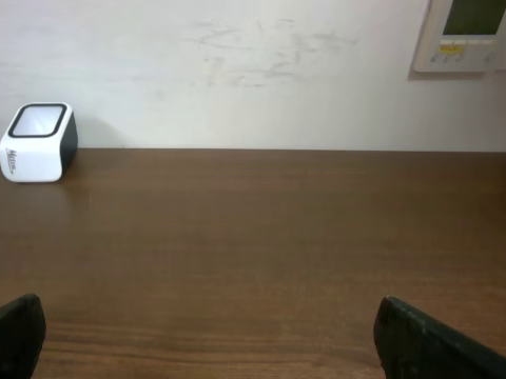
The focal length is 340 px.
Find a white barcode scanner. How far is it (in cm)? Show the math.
Location: (38, 142)
Edge pixels: (0, 142), (77, 142)
Apparent size = 77 − 0 = 77 px
Physical size ≈ 11.4 cm
Distance from the camera = focal length × physical size / apparent size = 340 × 11.4 / 77 = 50.3 cm
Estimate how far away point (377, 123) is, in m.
0.602
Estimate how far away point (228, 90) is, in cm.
58.0
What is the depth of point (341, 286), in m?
0.331
